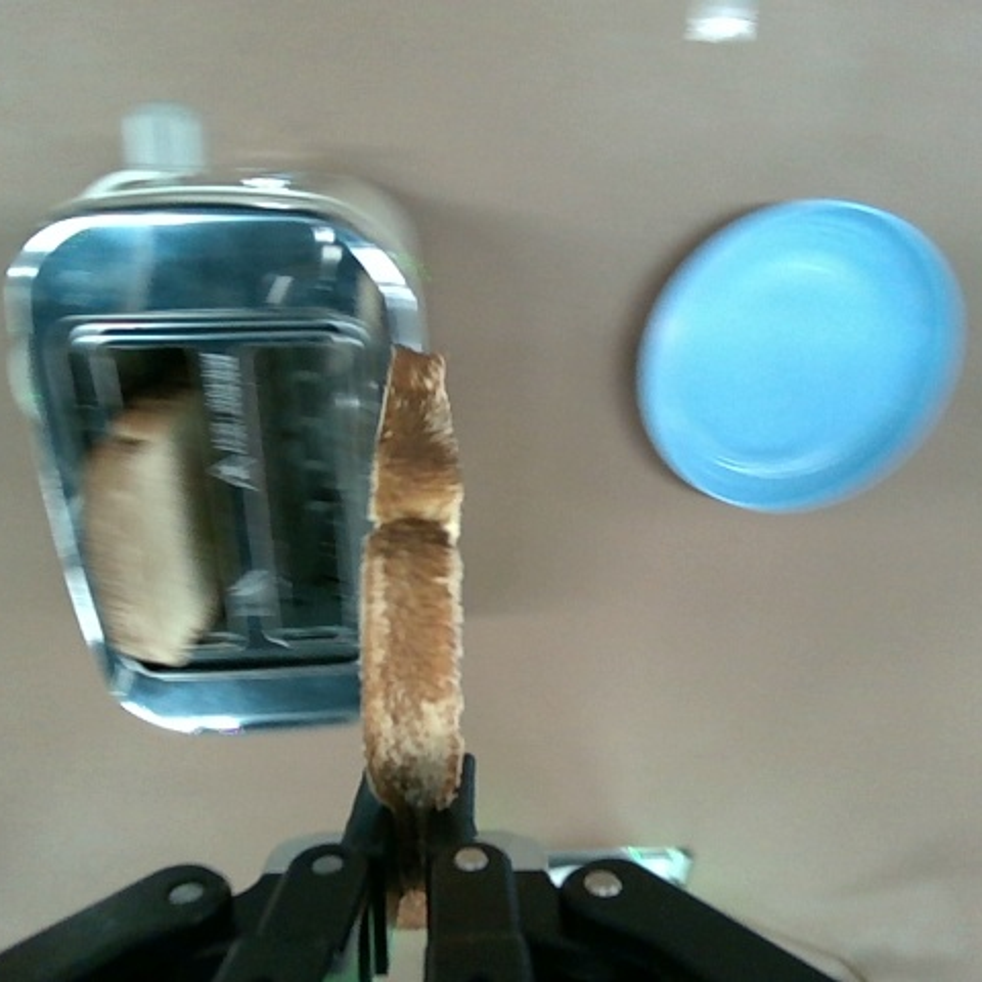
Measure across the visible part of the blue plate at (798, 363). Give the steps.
Physical size ~ 19.9 cm
Opposite edges: (800, 201), (800, 508)
Size in pixels = 508 - 201 = 307 px
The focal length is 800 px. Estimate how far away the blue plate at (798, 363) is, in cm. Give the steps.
Distance from the camera = focal length * physical size / size in pixels = 800 * 19.9 / 307 = 51.9 cm
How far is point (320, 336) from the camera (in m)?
0.304
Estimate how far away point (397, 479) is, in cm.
14.4
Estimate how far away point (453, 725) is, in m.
0.134
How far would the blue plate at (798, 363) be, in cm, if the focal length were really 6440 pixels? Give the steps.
Distance from the camera = focal length * physical size / size in pixels = 6440 * 19.9 / 307 = 417.4 cm
